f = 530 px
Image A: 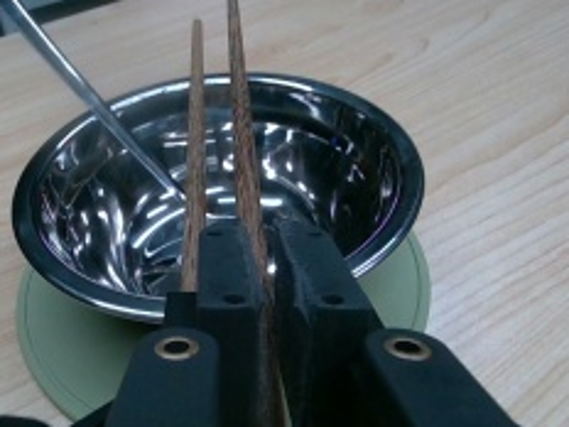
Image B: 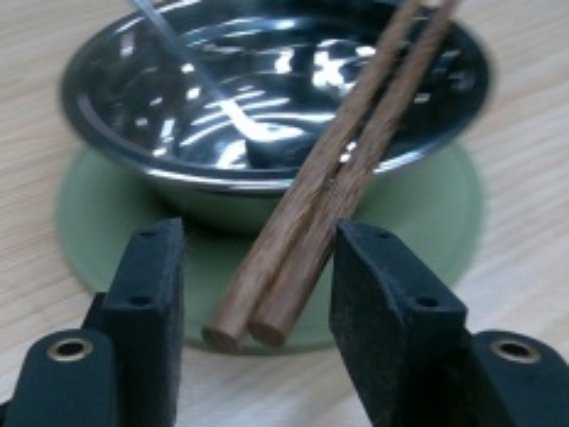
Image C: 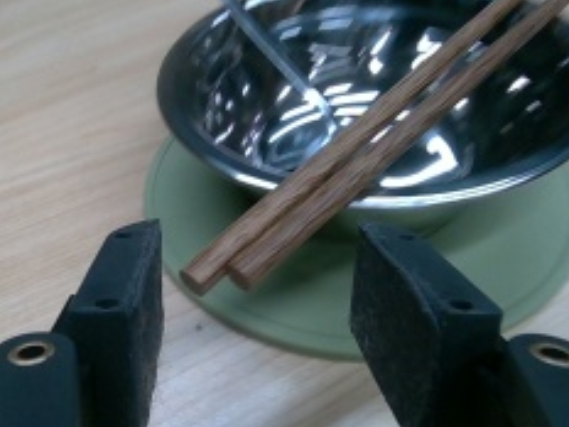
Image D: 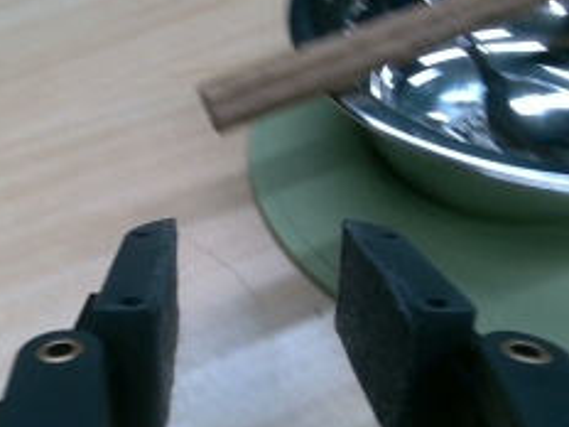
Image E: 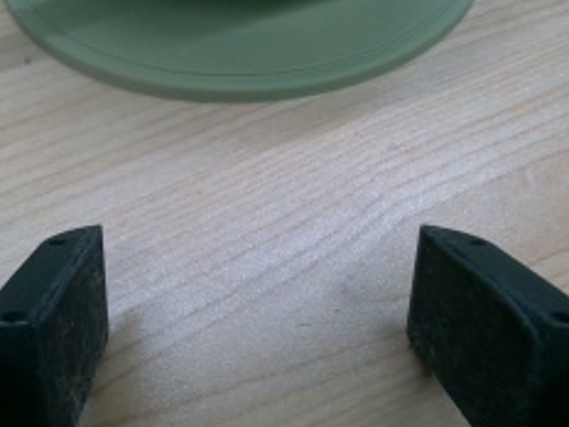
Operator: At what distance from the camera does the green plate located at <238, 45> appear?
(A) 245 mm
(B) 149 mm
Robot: (B) 149 mm
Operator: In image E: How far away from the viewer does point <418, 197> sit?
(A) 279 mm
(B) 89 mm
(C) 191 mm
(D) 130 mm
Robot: (D) 130 mm
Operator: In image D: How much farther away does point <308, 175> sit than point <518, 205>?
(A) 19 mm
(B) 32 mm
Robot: (B) 32 mm
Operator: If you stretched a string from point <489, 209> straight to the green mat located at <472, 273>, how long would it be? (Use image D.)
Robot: 18 mm
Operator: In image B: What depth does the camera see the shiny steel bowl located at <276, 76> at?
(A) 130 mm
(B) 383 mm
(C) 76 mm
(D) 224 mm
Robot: (D) 224 mm
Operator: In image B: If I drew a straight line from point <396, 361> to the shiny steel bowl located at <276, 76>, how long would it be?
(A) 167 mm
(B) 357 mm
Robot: (A) 167 mm
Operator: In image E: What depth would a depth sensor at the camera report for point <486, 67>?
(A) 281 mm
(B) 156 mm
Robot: (B) 156 mm
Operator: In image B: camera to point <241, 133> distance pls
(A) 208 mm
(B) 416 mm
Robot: (A) 208 mm
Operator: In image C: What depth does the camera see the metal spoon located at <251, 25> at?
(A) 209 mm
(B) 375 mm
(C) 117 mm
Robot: (A) 209 mm
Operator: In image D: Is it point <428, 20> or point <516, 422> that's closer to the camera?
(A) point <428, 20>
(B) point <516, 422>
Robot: (B) point <516, 422>
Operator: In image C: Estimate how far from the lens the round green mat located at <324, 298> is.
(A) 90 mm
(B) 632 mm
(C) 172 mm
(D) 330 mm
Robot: (C) 172 mm
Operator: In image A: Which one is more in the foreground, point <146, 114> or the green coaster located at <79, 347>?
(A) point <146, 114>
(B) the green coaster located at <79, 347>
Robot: (B) the green coaster located at <79, 347>
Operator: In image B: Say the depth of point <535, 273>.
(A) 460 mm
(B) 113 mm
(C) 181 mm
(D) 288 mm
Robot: (C) 181 mm
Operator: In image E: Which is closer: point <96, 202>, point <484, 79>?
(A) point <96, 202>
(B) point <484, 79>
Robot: (A) point <96, 202>
